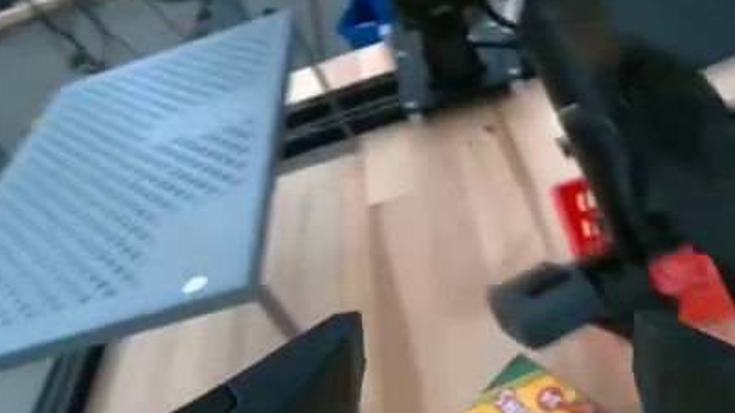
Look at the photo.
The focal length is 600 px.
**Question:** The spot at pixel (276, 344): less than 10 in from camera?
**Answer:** No

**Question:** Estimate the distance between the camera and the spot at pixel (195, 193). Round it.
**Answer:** 15 in, roughly.

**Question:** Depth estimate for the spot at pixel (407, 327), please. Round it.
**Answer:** Its depth is about 17 in.

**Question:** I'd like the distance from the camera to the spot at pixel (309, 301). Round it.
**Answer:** Its depth is about 20 in.

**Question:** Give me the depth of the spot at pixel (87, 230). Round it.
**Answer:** It's about 15 in away.

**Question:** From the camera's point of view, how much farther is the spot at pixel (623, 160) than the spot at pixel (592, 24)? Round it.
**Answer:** By about 2 in.

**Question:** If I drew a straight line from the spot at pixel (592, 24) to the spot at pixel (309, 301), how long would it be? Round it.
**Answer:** I get 14 in.

